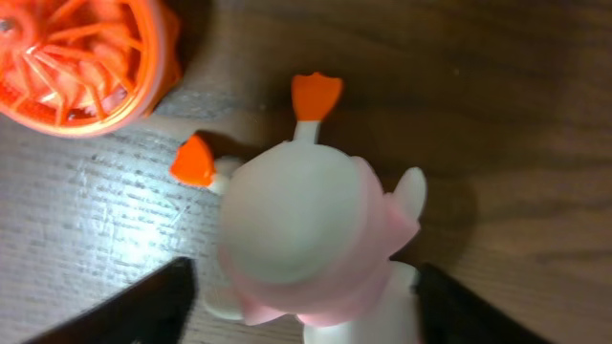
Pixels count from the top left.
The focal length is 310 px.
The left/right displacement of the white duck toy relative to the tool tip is 0.3 centimetres to the right.
